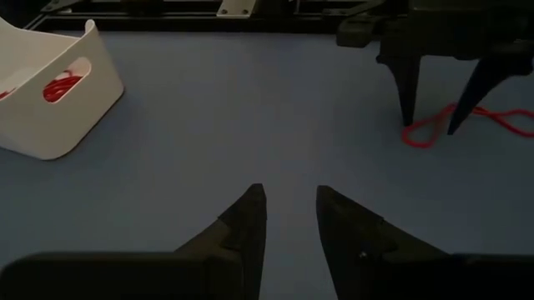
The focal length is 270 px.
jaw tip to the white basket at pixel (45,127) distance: 26 centimeters.
